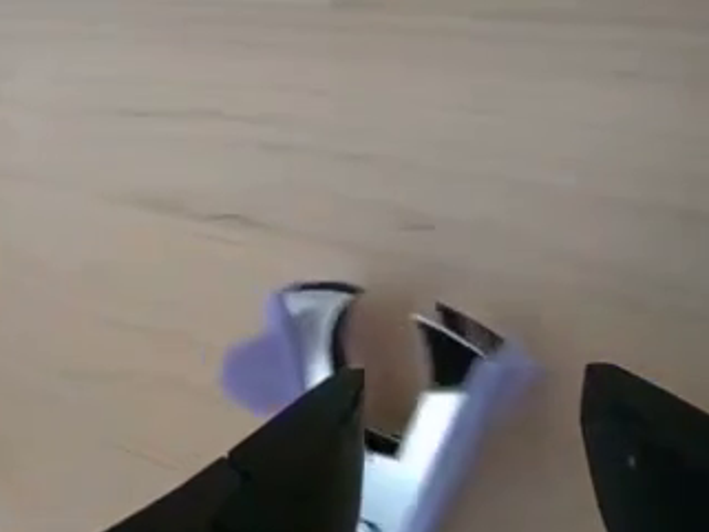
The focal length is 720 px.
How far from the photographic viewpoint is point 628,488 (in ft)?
0.282

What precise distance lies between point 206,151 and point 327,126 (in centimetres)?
3.2

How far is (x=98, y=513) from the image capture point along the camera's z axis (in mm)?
182

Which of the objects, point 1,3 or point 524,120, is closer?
point 524,120

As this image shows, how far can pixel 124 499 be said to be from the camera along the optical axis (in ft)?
0.583

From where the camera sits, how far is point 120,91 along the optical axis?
0.572 ft

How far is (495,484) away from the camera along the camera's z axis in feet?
0.426

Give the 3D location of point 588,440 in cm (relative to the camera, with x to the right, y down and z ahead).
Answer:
(3.4, 2.5, 10.1)

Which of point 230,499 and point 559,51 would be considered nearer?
point 230,499

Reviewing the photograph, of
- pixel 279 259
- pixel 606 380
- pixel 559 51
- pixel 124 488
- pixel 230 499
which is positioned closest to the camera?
pixel 230 499

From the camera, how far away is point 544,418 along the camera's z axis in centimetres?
12.5

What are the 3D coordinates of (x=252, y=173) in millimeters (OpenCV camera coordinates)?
(-21, -20, 155)

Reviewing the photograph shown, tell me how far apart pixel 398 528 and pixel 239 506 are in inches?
2.33

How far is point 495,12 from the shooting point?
127 millimetres

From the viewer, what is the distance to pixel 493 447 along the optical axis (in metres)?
0.130

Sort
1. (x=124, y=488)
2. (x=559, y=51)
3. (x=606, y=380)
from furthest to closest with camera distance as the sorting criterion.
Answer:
1. (x=124, y=488)
2. (x=559, y=51)
3. (x=606, y=380)

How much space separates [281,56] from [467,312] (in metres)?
0.067

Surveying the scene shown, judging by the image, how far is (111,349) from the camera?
0.178m

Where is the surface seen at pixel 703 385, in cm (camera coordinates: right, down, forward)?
(5.7, 1.9, 11.2)

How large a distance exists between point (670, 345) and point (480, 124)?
0.167 feet

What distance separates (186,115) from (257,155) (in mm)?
22

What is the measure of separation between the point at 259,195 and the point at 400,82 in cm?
4.0

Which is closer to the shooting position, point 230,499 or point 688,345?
point 230,499
